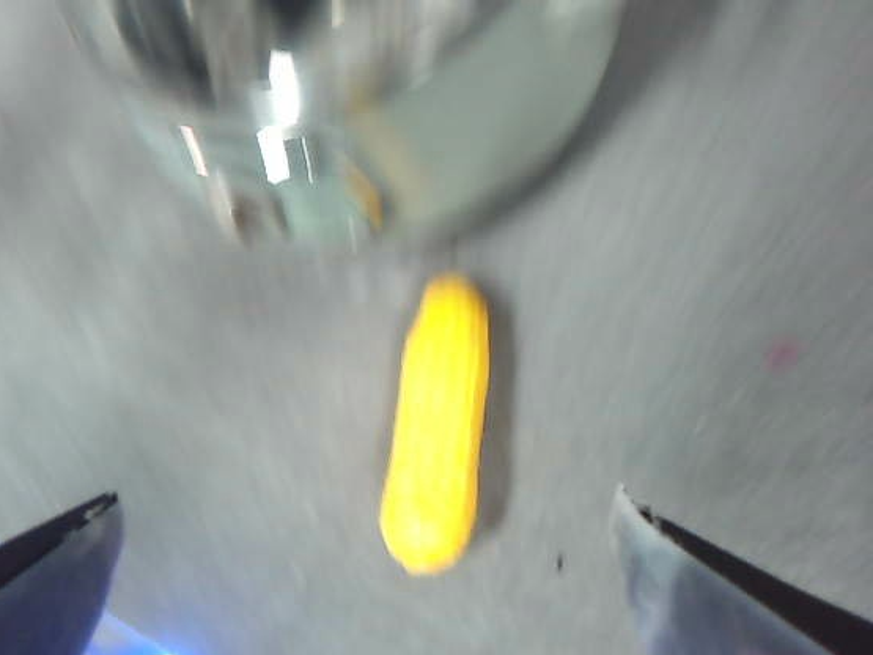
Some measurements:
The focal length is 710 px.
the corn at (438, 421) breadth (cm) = 4.1
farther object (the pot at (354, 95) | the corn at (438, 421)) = corn
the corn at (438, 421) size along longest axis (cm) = 14.2
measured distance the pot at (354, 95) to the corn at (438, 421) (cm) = 13.7
